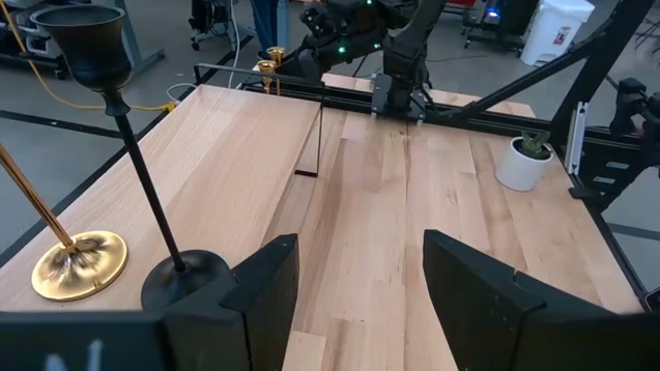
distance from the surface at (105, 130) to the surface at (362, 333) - 223.6 cm
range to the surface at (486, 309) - 7.0 cm
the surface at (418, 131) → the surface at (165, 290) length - 62.9 cm
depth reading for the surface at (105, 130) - 205.4 cm
